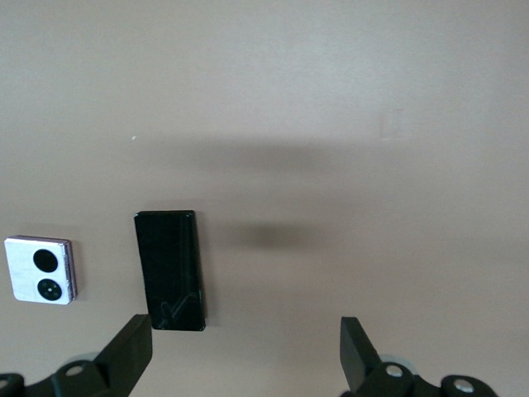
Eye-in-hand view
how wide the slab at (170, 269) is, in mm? around 73mm
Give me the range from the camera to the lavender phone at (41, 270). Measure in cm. around 39.5cm
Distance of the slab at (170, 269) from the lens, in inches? around 15.1in
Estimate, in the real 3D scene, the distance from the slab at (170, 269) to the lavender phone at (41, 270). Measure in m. around 0.165m
